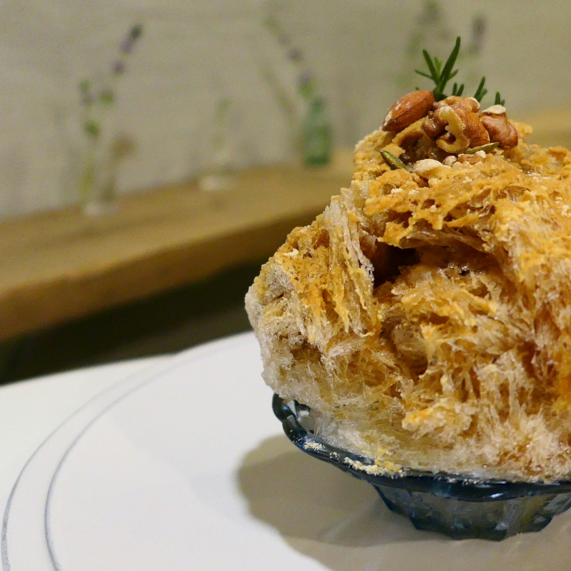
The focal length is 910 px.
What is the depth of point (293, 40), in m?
0.941
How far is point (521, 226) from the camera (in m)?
0.286
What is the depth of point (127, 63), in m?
0.789
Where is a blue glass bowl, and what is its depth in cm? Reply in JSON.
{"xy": [442, 490], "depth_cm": 29.2}
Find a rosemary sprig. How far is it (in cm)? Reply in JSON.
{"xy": [448, 74], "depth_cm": 36.2}
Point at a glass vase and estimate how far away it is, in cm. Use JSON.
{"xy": [102, 169], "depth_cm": 79.3}
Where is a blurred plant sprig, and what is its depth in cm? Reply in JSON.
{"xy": [106, 84], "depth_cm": 77.4}
